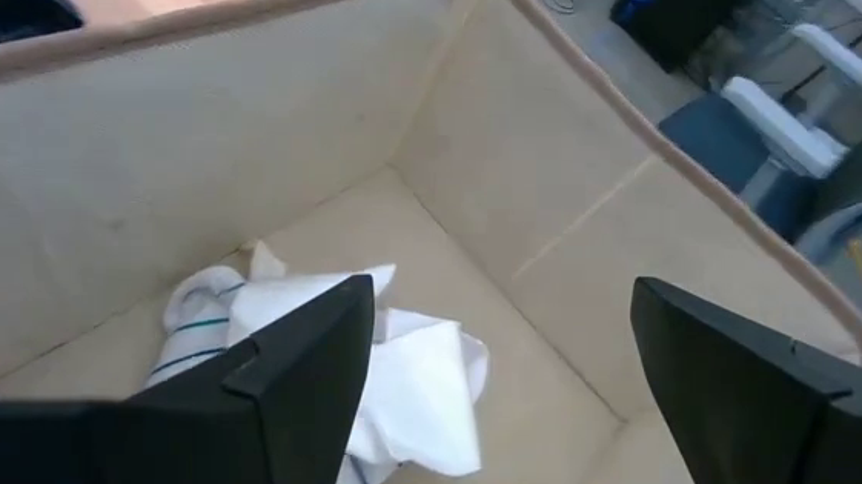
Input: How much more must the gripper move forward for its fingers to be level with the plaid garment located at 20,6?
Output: 26.5 centimeters
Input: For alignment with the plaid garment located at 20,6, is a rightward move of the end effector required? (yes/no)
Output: no
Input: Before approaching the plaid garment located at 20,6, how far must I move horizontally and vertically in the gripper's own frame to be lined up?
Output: left 30.8 centimeters and up 6.9 centimeters
